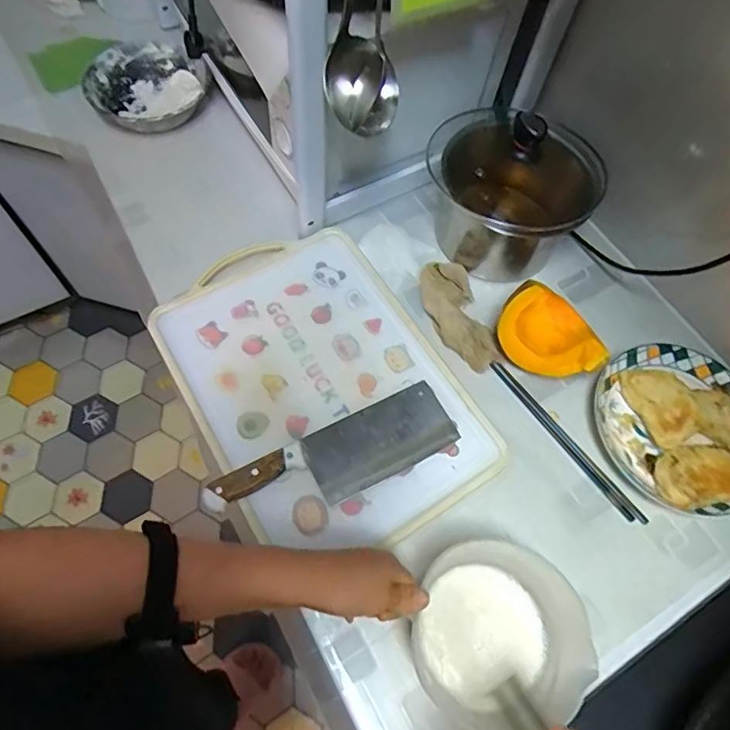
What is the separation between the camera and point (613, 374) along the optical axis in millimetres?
665

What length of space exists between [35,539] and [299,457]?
0.268 metres

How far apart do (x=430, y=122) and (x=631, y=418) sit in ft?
1.508

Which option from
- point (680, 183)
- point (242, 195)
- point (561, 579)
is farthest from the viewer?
point (242, 195)

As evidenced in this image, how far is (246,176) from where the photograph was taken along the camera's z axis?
98.1 centimetres

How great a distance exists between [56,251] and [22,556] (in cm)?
112.1

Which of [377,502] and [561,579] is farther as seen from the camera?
[377,502]

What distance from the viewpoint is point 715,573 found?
601 millimetres

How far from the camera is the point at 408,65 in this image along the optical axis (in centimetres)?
62.7

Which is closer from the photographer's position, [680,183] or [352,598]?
[352,598]

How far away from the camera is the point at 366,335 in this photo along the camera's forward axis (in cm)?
67.9

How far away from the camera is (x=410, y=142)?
737 mm

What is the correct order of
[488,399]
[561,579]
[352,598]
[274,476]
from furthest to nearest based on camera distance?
[488,399] > [274,476] > [561,579] > [352,598]

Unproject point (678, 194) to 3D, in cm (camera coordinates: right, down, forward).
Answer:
(45.8, -25.1, 79.7)

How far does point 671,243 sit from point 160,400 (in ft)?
3.813

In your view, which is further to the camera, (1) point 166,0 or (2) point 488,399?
(1) point 166,0

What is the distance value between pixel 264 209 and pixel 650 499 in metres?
0.829

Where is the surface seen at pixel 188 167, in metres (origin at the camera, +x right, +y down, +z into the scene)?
(-0.320, -0.358, 0.959)

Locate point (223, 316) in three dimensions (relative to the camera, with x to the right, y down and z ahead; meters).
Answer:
(-0.177, -0.061, 0.675)

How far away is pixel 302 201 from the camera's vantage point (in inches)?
26.83

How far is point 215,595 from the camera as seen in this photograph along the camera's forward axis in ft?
1.330

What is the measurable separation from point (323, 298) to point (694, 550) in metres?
0.502

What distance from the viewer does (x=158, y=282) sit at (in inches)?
46.88
